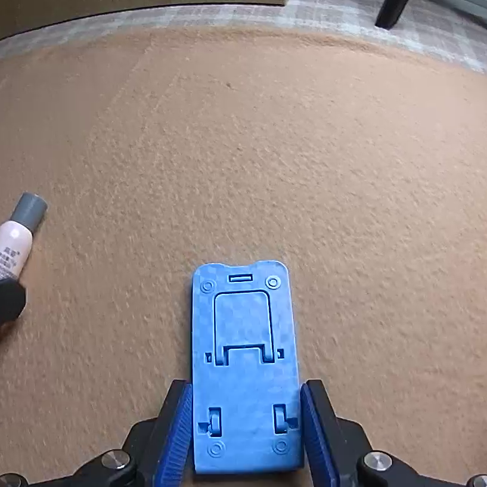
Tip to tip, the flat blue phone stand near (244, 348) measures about 0.072 m.
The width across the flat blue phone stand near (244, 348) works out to 0.035 m.
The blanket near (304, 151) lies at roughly 0.165 m from the camera.
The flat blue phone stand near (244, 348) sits 0.123 m from the camera.
